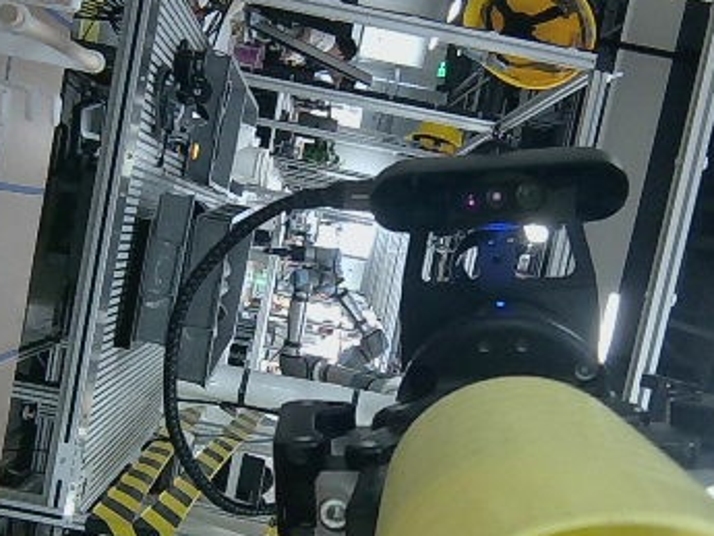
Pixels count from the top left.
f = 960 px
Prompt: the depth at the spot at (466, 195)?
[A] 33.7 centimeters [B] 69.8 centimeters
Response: [A]

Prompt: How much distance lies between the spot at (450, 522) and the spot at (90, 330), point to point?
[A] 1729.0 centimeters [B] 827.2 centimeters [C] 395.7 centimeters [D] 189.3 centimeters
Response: [D]

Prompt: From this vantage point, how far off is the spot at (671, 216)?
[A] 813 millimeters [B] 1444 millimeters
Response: [B]

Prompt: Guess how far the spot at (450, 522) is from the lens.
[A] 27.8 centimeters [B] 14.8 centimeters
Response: [B]

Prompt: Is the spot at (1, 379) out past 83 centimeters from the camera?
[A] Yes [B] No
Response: [A]

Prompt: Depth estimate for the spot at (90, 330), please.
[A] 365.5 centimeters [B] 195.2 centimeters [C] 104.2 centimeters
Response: [B]

